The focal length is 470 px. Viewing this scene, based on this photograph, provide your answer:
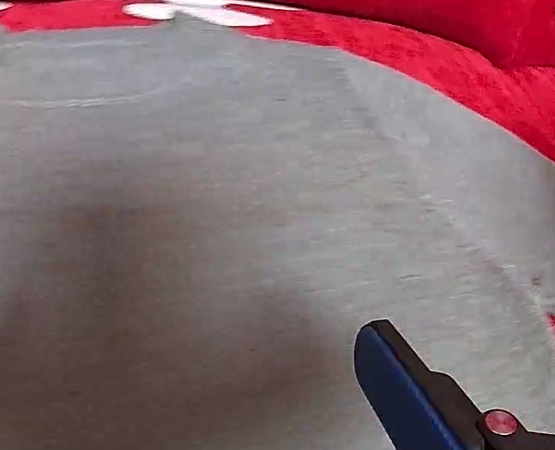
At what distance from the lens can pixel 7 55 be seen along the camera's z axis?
8.71 inches

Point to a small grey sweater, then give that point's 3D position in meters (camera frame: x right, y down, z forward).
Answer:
[122, 216], at (-0.062, -0.003, 0.179)

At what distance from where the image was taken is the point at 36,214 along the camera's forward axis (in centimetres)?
16.9

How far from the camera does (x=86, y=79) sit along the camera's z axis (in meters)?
0.223

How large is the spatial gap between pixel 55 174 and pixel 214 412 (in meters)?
0.119

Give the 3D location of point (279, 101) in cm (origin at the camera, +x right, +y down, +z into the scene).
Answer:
(0.3, -6.5, 24.4)

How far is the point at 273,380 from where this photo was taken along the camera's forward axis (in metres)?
0.157

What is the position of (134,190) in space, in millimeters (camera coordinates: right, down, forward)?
(-60, -14, 188)

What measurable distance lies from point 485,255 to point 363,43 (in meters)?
0.189

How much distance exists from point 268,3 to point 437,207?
8.52 inches

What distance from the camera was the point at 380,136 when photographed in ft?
0.810

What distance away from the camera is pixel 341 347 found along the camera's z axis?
17.1 centimetres

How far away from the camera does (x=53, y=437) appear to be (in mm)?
125

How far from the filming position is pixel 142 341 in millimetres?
152

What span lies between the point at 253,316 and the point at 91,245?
67mm

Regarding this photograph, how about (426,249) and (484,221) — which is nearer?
(426,249)

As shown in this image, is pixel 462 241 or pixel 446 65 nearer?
pixel 462 241

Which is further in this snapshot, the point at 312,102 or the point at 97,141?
the point at 312,102
